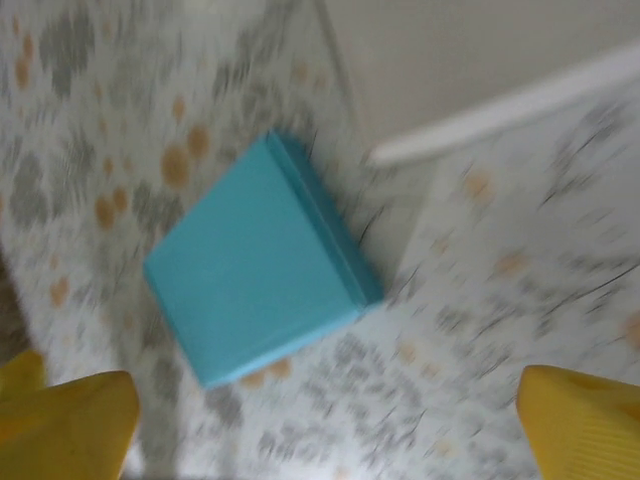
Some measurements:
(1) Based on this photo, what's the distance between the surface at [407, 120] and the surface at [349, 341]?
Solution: 16.1 cm
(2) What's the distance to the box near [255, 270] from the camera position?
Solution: 28.2 cm
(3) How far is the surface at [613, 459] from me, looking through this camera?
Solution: 6.5 cm
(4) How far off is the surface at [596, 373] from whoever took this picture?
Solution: 19.9 cm
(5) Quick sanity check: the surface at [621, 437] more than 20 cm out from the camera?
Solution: No
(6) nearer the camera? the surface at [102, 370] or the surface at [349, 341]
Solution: The surface at [349, 341]
